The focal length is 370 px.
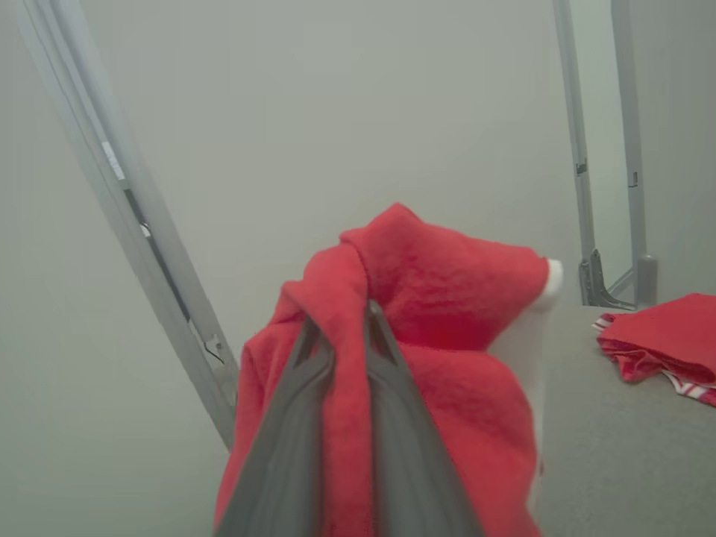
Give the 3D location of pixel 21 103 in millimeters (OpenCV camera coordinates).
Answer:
(-401, -198, 421)

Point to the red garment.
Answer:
[447,298]

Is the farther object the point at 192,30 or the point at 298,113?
the point at 298,113

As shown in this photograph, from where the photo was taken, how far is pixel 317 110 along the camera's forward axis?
0.625m

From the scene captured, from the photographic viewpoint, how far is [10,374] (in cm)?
43.4

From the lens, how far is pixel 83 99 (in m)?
0.458

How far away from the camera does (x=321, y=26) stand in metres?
0.617

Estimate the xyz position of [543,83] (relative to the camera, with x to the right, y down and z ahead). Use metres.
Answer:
(0.445, -0.444, 0.900)

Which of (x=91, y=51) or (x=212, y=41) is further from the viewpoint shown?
(x=212, y=41)

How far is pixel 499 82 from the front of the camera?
828 millimetres

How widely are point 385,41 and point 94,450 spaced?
81.2 cm

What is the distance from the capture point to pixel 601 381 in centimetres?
40.8

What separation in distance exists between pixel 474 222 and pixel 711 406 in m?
0.558

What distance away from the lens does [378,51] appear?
26.52 inches

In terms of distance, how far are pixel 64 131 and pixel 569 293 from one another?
1168 mm

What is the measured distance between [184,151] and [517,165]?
72.5 cm

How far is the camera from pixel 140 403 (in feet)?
1.699

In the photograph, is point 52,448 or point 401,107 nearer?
point 52,448
